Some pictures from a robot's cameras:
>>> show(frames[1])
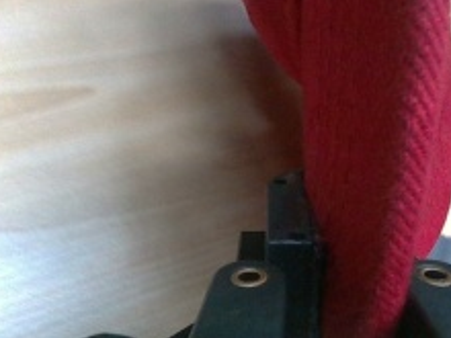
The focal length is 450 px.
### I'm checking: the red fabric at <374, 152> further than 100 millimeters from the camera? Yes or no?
no

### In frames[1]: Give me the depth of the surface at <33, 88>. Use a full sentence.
The photo places the surface at <33, 88> at a depth of 198 millimeters.

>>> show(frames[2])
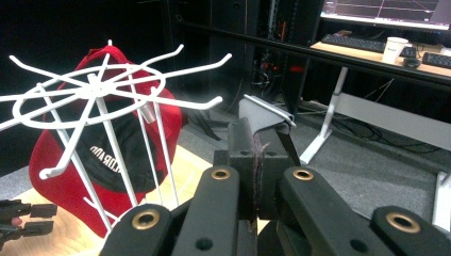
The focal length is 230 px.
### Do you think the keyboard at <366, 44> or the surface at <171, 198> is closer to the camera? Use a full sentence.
In this photo, of the keyboard at <366, 44> and the surface at <171, 198>, the one closer to the camera is the surface at <171, 198>.

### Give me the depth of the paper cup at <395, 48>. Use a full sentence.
The photo places the paper cup at <395, 48> at a depth of 975 millimeters.

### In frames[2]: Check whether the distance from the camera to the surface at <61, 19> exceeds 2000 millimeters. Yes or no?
no

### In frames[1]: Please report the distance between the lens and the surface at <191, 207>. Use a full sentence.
The z-distance from the camera to the surface at <191, 207> is 185 millimeters.

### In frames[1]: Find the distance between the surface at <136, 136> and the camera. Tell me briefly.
The surface at <136, 136> sits 198 millimeters from the camera.

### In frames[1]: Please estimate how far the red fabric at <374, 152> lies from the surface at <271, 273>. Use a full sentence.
The direct distance between the red fabric at <374, 152> and the surface at <271, 273> works out to 26 millimeters.

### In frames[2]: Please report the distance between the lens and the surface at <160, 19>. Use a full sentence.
The estimated depth of the surface at <160, 19> from the camera is 1429 millimeters.

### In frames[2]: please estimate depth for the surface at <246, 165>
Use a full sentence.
Relative to the camera, the surface at <246, 165> sits at a depth of 80 millimeters.

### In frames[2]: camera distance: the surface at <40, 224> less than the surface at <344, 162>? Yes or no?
yes

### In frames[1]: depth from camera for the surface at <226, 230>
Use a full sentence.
The distance from the camera to the surface at <226, 230> is 183 millimeters.

